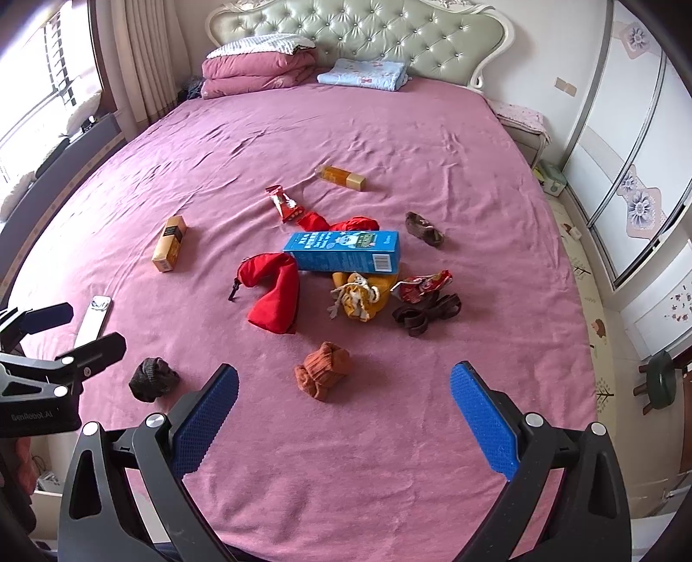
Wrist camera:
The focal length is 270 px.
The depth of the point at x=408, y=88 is 111.6 centimetres.
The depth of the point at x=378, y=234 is 37.8 centimetres.
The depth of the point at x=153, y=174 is 67.3 centimetres.
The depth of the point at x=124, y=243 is 48.9 centimetres.
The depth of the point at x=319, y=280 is 43.0 centimetres.
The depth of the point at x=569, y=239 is 126.2 centimetres.
